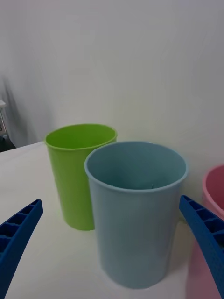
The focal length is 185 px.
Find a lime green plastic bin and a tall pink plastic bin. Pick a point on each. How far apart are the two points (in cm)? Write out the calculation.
Lime green plastic bin: pixel (79, 173), depth ≈ 37.0 cm
Tall pink plastic bin: pixel (199, 271), depth ≈ 25.0 cm
Offset across the image ≈ 22.2 cm
Depth offset = 37.0 - 25.0 = 12.0 cm
Distance = √(offset across the image² + depth offset²) = √(22.2² + 12.0²) = 25.2 cm
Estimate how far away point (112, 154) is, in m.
0.366
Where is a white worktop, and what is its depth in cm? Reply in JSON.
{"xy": [46, 261], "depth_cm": 37.8}
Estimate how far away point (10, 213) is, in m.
0.509
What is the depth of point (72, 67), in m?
0.695
